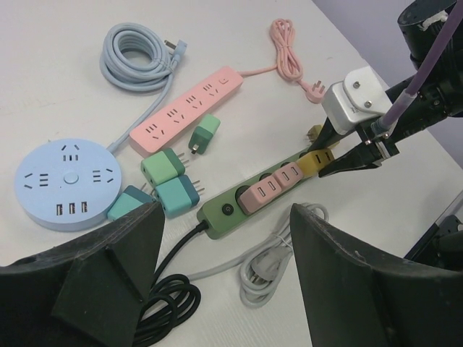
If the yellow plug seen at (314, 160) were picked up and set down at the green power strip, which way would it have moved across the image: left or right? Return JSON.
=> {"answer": "left"}
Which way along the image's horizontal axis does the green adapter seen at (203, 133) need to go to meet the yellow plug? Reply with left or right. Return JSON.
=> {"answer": "right"}
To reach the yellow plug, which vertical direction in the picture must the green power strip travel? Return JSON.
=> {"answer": "up"}
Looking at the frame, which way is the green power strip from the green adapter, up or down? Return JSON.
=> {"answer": "down"}
